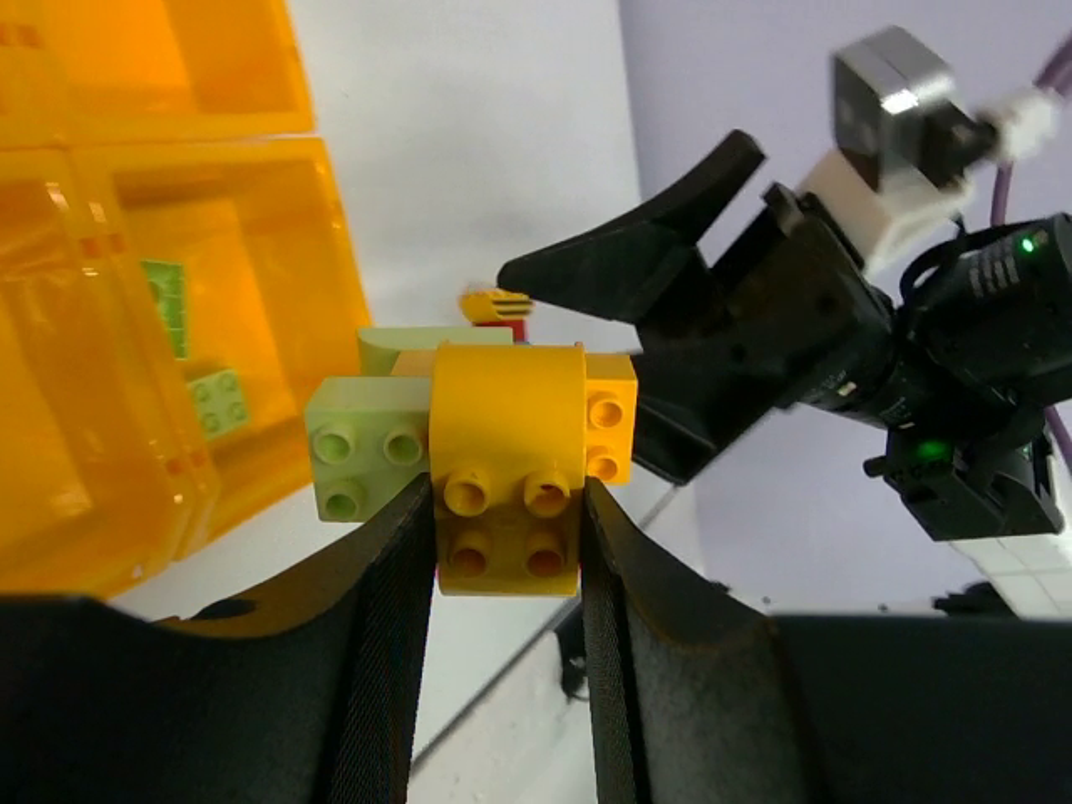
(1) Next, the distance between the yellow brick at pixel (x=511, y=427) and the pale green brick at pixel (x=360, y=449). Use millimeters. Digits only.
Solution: 36
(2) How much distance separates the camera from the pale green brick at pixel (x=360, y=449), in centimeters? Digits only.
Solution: 14.2
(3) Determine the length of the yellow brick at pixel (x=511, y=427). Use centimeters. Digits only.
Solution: 5.3
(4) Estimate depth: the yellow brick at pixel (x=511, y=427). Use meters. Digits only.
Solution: 0.129
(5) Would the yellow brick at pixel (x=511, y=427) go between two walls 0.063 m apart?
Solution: yes
